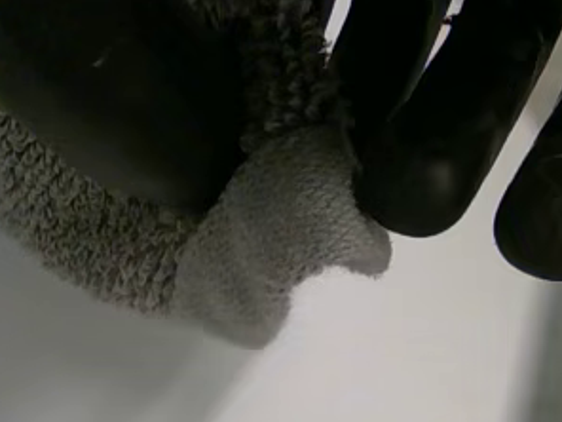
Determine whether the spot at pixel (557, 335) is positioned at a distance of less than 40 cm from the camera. No.
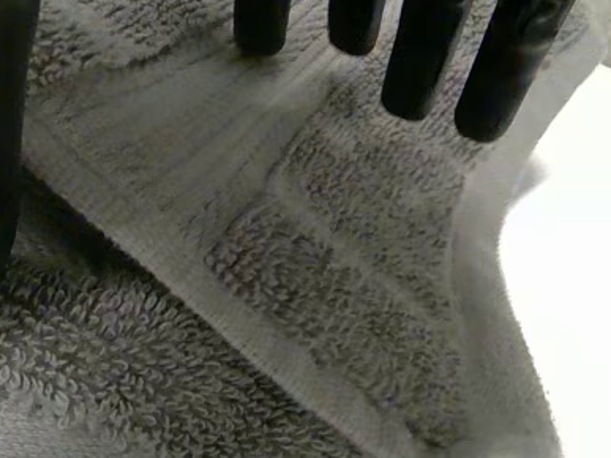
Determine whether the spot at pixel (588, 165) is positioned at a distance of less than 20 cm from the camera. No.
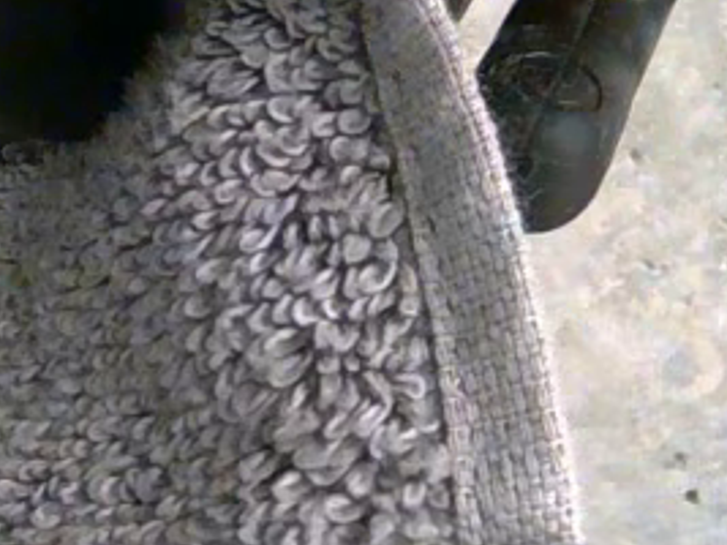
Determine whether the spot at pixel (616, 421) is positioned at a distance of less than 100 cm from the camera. Yes.
